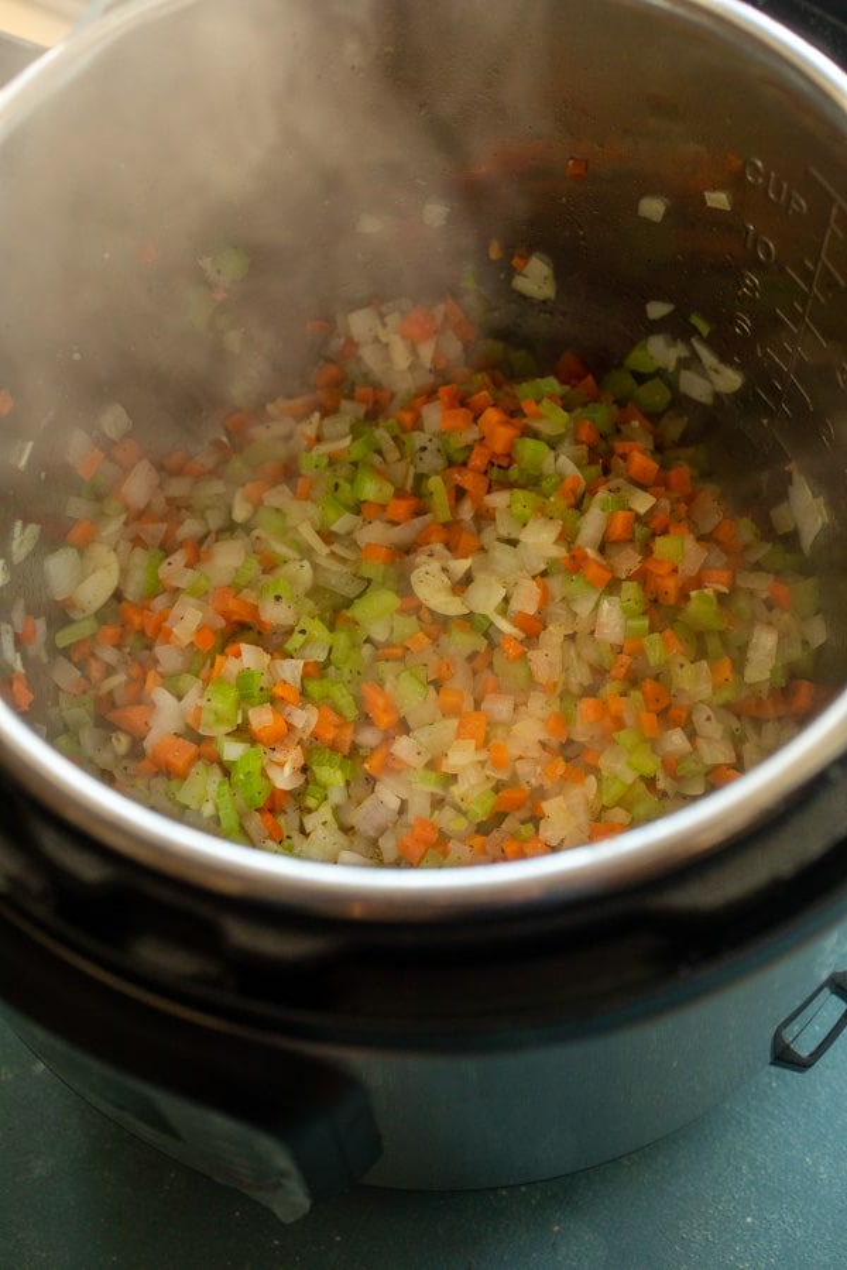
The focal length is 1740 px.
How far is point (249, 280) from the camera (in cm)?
45.9
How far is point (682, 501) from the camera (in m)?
0.466
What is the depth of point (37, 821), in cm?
31.3
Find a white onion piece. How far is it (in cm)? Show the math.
Position in the image: (806, 510)
Endpoints: (795, 466), (811, 549)
Apparent span = sqrt((811 - 795)^2 + (549 - 466)^2) = 85 px
Physical span: about 2.1 cm
Distance = focal length * physical span / apparent span = 1740 * 2.1 / 85 = 43.0 cm
